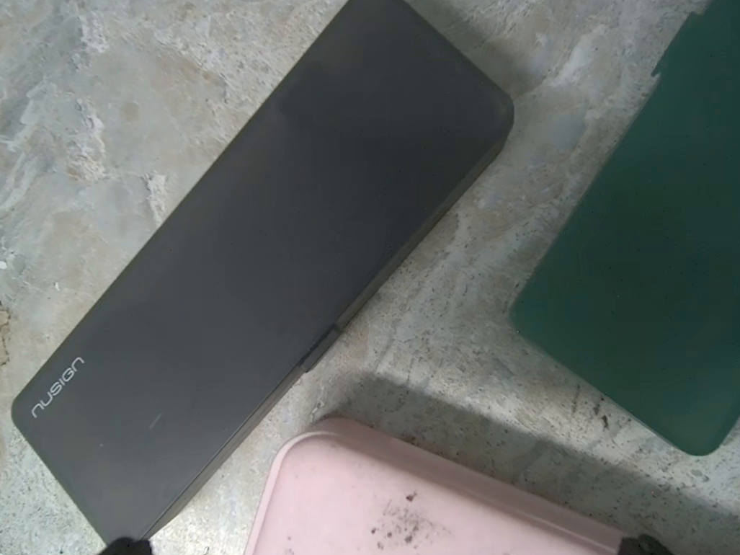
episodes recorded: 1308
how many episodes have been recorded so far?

1308 episodes have been recorded so far.

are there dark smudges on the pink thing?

yes, it has some dark specks and smudges on it.

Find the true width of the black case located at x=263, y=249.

2.8 inches.

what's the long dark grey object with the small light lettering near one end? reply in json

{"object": "pencil case"}

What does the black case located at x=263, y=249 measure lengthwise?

7.7 inches.

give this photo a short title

three cases on a stone-look surface

